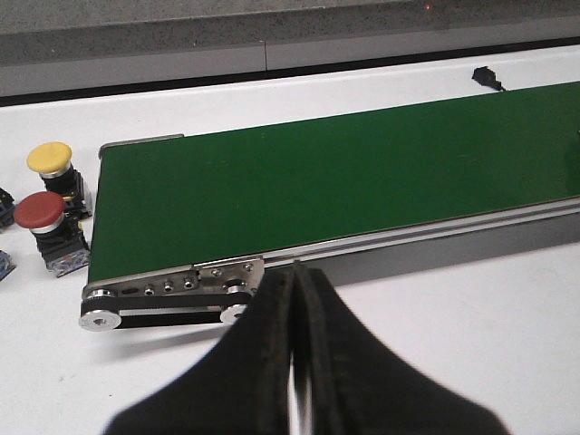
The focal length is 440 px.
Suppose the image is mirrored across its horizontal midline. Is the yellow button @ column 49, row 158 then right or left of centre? Left.
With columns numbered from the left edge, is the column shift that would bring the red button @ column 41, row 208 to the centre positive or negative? Positive.
